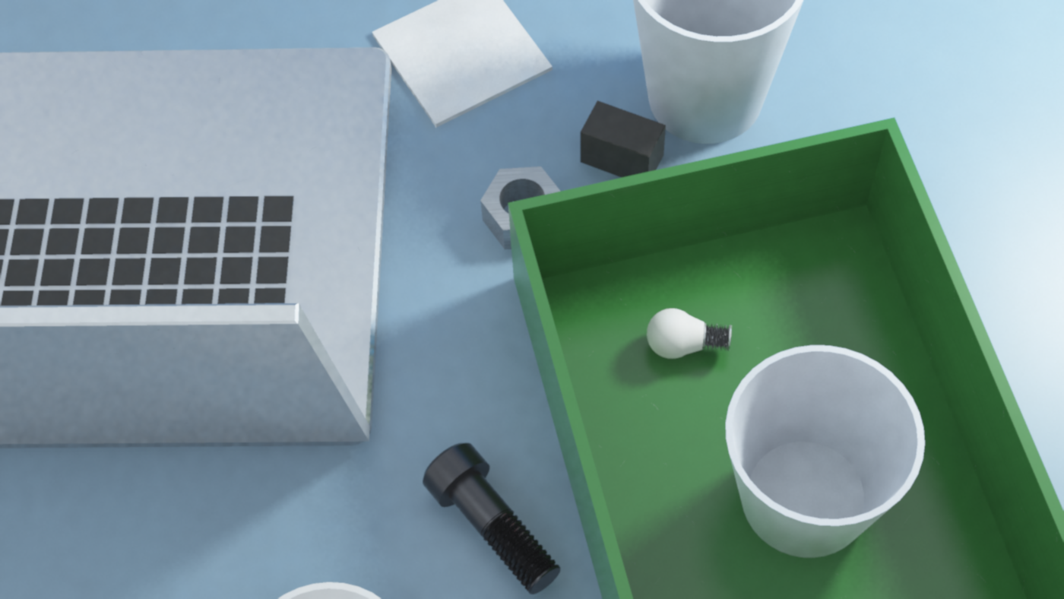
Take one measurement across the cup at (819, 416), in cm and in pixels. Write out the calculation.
True size ≈ 9.1 cm
Endpoints: (802, 346), (851, 541)
Size in the image = √((851 − 802)² + (541 − 346)²) = 201 px
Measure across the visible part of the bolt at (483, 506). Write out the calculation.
True size ≈ 8.2 cm
Endpoints: (438, 454), (549, 584)
Size in the image = √((549 − 438)² + (584 − 454)²) = 171 px
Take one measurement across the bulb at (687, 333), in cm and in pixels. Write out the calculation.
True size ≈ 4.3 cm
Endpoints: (647, 333), (730, 333)
Size in the image = 730 − 647 = 83 px
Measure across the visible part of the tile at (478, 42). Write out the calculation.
True size ≈ 7.6 cm
Endpoints: (404, 79), (519, 22)
Size in the image = √((519 − 404)² + (79 − 22)²) = 128 px
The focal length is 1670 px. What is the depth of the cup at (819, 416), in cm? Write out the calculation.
Distance from the camera = focal length × true size ÷ size in the image = 1670 × 9.1 ÷ 201 = 75.6 cm
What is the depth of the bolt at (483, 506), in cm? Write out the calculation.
Distance from the camera = focal length × true size ÷ size in the image = 1670 × 8.2 ÷ 171 = 80.1 cm
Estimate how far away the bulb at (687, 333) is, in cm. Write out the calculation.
Distance from the camera = focal length × true size ÷ size in the image = 1670 × 4.3 ÷ 83 = 86.5 cm
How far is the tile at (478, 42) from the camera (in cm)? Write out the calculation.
Distance from the camera = focal length × true size ÷ size in the image = 1670 × 7.6 ÷ 128 = 99.2 cm
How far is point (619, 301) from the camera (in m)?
0.88
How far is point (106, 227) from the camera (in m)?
0.89
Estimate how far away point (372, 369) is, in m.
0.85
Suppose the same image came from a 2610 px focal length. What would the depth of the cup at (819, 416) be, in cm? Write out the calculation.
Distance from the camera = focal length × true size ÷ size in the image = 2610 × 9.1 ÷ 201 = 118.2 cm
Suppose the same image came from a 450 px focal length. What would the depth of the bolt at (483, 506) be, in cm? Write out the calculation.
Distance from the camera = focal length × true size ÷ size in the image = 450 × 8.2 ÷ 171 = 21.6 cm
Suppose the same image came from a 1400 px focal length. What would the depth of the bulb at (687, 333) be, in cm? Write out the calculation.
Distance from the camera = focal length × true size ÷ size in the image = 1400 × 4.3 ÷ 83 = 72.5 cm
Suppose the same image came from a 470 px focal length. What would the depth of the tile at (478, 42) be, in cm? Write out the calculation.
Distance from the camera = focal length × true size ÷ size in the image = 470 × 7.6 ÷ 128 = 27.9 cm
